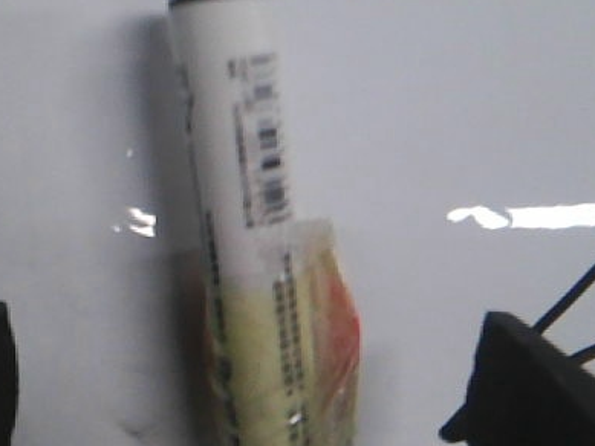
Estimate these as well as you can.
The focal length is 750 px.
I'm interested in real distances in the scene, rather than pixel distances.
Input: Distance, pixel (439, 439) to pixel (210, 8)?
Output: The distance is about 10.9 centimeters.
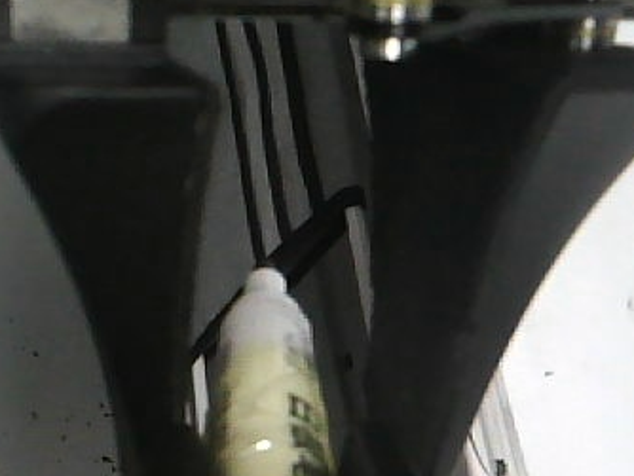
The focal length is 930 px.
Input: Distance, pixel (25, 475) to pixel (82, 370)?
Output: The distance is about 14.4 centimeters.
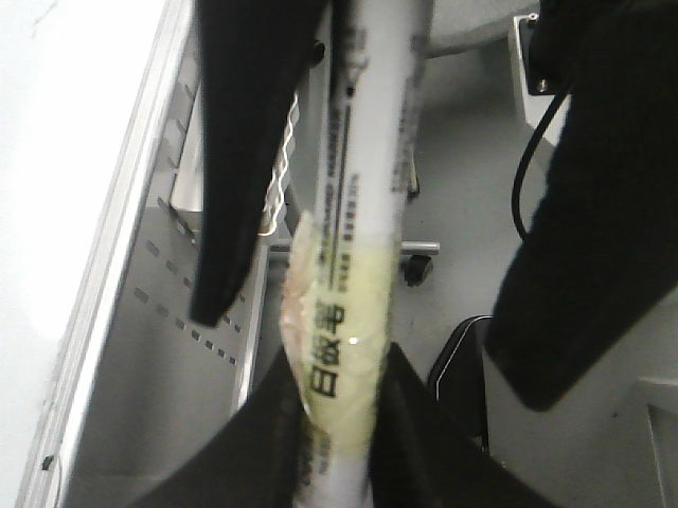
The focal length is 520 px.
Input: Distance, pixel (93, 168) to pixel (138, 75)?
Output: The distance is about 7.1 centimeters.
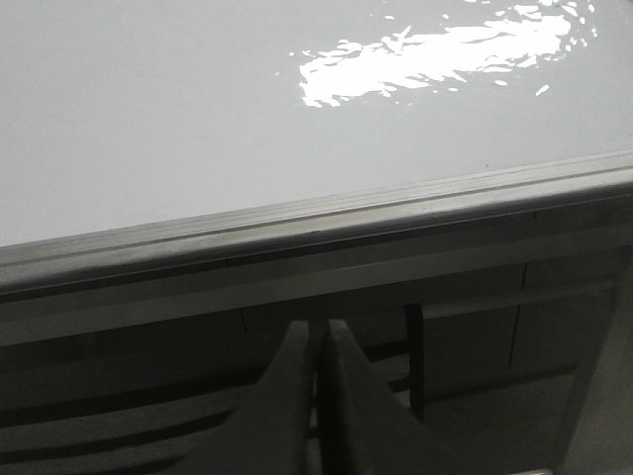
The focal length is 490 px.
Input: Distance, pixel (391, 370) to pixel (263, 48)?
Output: The distance is about 24.9 centimeters.
